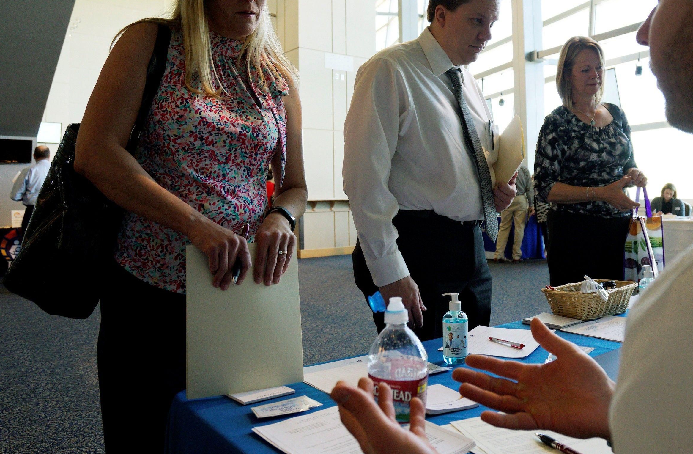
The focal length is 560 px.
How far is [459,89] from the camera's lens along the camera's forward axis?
1.86 metres

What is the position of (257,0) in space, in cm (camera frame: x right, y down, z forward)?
(-21, -52, 130)

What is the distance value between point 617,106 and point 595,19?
267 inches

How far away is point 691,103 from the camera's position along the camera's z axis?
0.59 metres

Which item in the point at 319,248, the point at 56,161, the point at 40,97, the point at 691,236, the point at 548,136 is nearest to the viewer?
the point at 56,161

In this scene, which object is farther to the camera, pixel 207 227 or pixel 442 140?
pixel 442 140

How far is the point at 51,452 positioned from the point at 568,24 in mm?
8884

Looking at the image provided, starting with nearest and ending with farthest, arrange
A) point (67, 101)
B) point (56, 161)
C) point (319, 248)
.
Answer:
point (56, 161)
point (319, 248)
point (67, 101)

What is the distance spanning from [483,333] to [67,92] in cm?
1432

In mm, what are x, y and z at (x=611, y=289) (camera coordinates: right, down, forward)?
(850, 199, 1789)

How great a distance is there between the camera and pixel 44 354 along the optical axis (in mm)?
3805

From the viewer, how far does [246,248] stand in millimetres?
1081

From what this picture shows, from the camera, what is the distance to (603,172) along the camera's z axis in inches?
90.4

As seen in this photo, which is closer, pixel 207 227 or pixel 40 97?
pixel 207 227

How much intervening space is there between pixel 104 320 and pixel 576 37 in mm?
2226

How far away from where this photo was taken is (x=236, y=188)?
1257 millimetres

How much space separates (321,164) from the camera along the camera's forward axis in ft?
29.6

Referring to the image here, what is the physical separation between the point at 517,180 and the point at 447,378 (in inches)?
291

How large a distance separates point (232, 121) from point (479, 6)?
94 cm

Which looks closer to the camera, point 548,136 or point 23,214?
point 548,136

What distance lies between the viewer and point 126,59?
1.17 meters

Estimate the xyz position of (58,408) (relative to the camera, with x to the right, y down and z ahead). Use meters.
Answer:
(-1.43, 0.90, 2.87)

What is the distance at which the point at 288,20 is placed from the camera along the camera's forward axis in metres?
8.83
